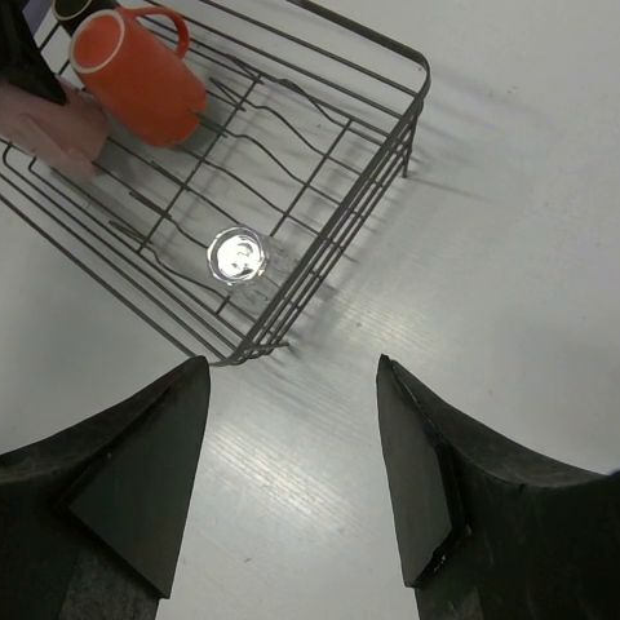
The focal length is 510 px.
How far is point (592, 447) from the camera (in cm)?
34.8
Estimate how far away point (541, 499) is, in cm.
4.4
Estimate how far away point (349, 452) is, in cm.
40.0
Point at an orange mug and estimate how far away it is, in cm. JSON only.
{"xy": [141, 80], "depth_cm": 42.0}
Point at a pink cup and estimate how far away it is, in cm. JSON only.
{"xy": [67, 134], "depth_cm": 46.3}
